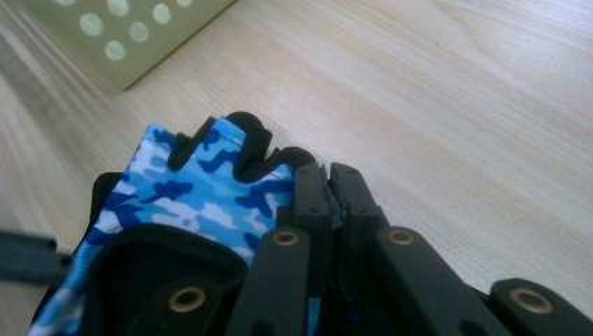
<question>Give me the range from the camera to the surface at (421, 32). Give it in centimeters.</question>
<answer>approx. 15.2 cm</answer>
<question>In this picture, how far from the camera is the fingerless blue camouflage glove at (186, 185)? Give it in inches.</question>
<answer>approx. 3.6 in</answer>
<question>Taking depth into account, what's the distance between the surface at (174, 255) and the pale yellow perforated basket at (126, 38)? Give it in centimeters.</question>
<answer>approx. 12.2 cm</answer>
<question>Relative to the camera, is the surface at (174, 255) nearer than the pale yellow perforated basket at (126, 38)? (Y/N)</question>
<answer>Y</answer>
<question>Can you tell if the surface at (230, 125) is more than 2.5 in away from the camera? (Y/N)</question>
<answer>Y</answer>
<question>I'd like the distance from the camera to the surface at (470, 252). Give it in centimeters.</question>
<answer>approx. 10.7 cm</answer>
